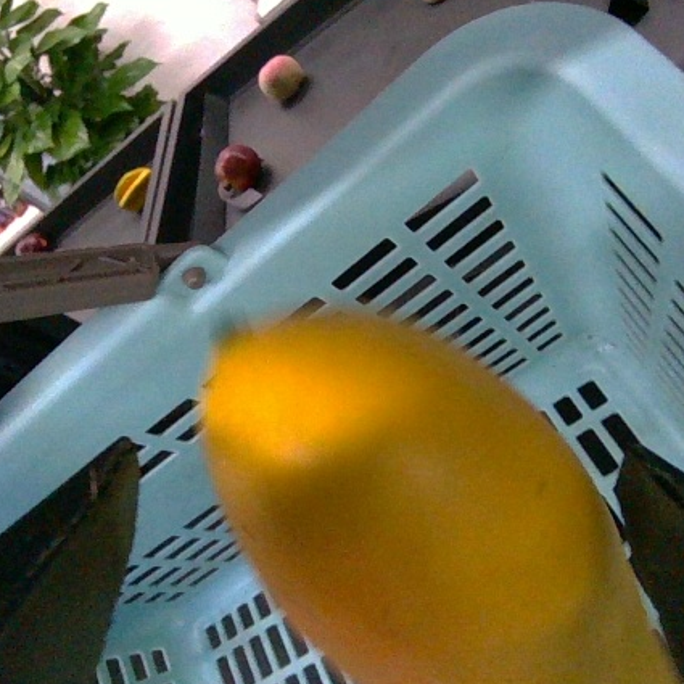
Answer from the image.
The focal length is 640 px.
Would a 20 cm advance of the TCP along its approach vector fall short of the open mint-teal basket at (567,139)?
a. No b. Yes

a

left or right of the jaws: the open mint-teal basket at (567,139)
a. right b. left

a

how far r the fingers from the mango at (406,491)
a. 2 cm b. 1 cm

b

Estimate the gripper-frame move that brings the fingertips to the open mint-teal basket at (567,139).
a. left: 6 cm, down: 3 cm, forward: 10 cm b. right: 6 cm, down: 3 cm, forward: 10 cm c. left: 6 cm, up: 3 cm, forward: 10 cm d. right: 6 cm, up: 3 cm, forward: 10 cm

d

